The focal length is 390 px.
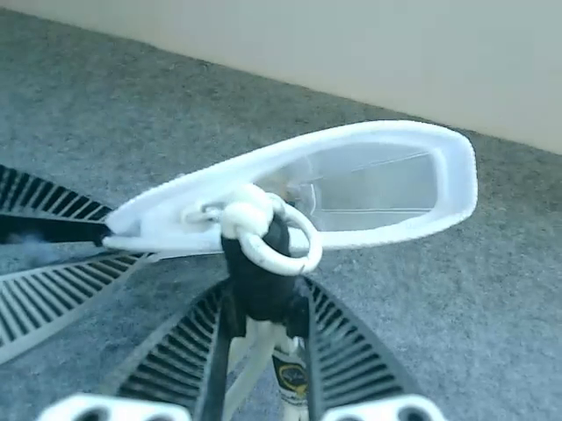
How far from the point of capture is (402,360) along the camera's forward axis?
10.41 inches

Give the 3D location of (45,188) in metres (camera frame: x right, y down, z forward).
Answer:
(-0.085, -0.008, 0.137)

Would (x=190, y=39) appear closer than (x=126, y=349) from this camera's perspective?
No

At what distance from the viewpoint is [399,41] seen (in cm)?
42.7

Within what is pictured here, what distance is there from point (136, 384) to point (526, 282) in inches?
12.96

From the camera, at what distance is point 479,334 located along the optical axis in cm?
28.4

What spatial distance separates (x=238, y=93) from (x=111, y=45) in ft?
0.621

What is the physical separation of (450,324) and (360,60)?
306mm

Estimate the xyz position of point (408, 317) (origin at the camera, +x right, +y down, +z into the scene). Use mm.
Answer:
(84, 77, 286)

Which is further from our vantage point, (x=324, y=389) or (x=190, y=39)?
(x=190, y=39)

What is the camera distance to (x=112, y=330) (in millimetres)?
255

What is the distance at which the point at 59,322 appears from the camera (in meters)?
0.116

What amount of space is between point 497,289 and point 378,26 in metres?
0.290

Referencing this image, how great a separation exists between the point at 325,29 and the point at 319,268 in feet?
0.930

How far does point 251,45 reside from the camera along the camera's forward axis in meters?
0.480

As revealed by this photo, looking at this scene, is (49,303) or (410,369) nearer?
(49,303)

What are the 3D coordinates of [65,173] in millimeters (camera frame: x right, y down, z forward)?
(-198, -33, 348)

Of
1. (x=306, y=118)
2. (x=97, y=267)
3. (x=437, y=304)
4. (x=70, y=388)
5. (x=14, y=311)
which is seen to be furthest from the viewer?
(x=306, y=118)

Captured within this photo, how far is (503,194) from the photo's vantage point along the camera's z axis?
1.291 ft

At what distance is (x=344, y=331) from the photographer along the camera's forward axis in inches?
3.80

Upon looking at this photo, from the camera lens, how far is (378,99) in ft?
1.566

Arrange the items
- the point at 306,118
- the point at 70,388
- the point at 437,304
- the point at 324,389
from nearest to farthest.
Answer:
the point at 324,389 < the point at 70,388 < the point at 437,304 < the point at 306,118

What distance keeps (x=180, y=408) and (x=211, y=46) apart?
1.626 ft
